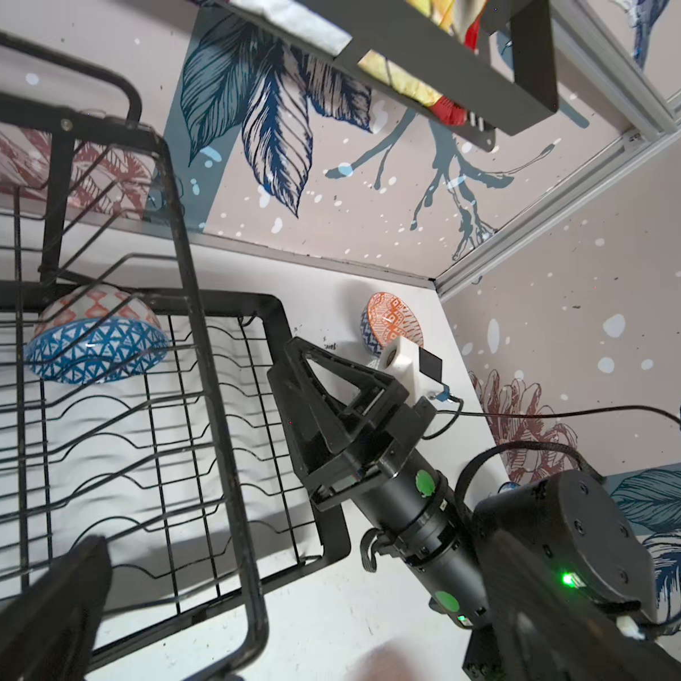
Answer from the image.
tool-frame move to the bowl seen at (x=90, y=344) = 16.2 centimetres to the left, 5.9 centimetres down, 21.4 centimetres forward
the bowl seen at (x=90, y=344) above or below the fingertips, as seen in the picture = above
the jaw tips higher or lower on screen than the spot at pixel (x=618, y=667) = higher
